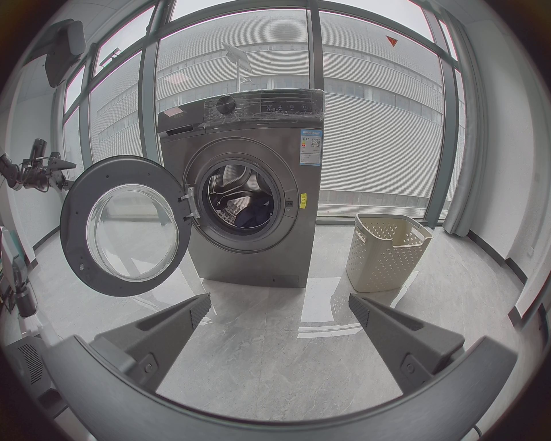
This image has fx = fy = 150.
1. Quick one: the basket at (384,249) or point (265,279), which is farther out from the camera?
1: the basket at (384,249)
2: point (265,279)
2: point (265,279)
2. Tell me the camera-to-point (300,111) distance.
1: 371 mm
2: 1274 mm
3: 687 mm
1: 371 mm
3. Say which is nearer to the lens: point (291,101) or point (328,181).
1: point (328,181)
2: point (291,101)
2: point (291,101)
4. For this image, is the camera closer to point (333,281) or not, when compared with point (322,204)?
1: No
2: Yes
2: Yes
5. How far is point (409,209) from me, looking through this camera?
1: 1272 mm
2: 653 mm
1: 1272 mm
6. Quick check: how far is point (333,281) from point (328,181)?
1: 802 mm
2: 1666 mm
1: 802 mm
